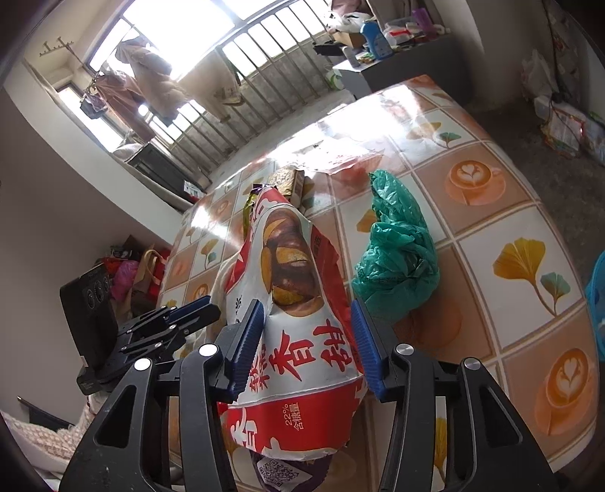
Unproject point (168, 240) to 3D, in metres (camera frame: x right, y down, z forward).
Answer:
(-0.887, -0.064, 1.257)

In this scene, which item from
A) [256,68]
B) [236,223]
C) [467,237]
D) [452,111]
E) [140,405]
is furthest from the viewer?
[256,68]

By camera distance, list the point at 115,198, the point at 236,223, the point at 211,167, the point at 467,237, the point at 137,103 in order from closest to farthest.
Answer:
the point at 467,237 < the point at 236,223 < the point at 115,198 < the point at 137,103 < the point at 211,167

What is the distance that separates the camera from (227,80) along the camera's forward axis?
5.334ft

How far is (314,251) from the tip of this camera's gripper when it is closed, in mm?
37

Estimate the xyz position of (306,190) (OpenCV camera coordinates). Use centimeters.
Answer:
(-0.6, -7.7, 29.4)

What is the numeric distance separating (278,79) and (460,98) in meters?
1.709

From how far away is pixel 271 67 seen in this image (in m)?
1.693

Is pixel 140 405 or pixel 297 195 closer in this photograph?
pixel 140 405

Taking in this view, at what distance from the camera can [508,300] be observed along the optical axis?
4.28 inches

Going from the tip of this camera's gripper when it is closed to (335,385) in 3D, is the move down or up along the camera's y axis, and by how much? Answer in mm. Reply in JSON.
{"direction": "down", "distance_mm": 22}

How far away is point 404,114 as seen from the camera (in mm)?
270

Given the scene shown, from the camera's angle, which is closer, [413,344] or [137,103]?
[413,344]

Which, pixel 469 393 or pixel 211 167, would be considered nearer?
pixel 469 393

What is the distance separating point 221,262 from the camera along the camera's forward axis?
319 mm

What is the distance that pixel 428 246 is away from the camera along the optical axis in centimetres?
13.6

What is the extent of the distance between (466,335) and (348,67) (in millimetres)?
1145

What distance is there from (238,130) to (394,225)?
2.544 meters

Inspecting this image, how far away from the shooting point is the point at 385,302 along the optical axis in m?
0.138

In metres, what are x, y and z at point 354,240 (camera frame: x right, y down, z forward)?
(0.040, -0.009, 0.210)

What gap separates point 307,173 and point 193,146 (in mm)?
2515

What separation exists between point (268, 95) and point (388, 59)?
5.395 ft

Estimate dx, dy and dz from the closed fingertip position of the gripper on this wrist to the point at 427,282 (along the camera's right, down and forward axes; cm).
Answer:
(7.3, -1.6, 0.4)

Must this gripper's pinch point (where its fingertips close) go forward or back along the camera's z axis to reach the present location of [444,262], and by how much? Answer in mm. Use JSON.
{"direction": "forward", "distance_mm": 22}

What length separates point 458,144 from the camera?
193 mm

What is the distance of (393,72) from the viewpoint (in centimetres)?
72.8

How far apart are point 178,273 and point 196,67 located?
84.88 inches
